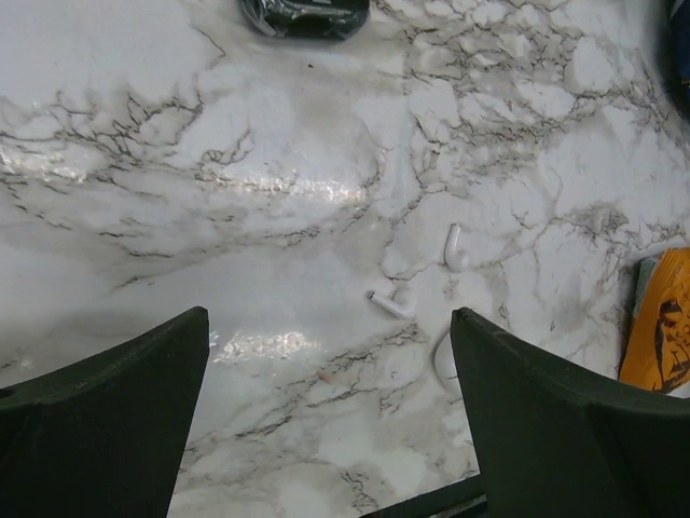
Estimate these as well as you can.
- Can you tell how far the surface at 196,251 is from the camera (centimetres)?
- Roughly 19.4 cm.
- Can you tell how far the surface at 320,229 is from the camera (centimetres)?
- Roughly 22.8 cm.
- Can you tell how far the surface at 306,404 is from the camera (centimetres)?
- Roughly 23.1 cm.
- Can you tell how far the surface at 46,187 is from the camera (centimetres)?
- Roughly 16.1 cm.
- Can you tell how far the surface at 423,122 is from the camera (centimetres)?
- Roughly 26.2 cm.
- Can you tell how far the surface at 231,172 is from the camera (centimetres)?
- Roughly 19.9 cm.
